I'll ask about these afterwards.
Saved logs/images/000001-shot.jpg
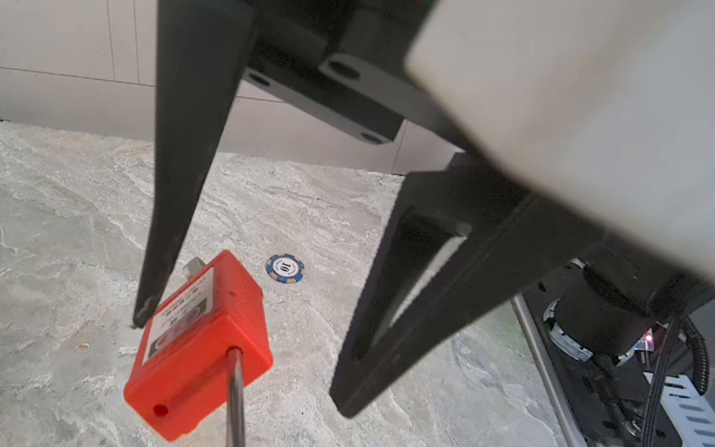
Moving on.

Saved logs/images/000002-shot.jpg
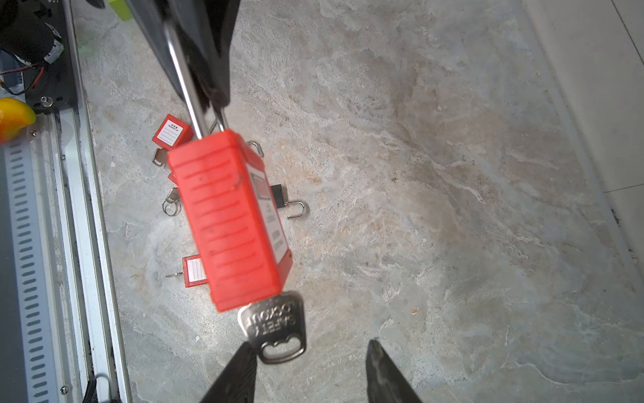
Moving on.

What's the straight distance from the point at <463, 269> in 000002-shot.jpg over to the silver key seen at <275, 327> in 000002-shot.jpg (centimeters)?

~35.1 cm

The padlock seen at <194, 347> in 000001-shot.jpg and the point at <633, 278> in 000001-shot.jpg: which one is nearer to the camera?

The padlock seen at <194, 347> in 000001-shot.jpg

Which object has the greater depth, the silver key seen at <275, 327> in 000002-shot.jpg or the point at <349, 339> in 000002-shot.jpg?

The point at <349, 339> in 000002-shot.jpg

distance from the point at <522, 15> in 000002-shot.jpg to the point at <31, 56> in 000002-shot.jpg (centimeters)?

~77.1 cm

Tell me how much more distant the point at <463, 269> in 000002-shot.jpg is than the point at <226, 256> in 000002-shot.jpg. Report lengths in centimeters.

~29.0 cm

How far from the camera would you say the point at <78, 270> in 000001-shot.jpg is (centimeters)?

~40.9 cm

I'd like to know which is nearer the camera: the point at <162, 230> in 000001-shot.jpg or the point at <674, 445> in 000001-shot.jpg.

The point at <162, 230> in 000001-shot.jpg

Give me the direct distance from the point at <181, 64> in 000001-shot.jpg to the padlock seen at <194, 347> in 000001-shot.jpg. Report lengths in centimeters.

~6.4 cm

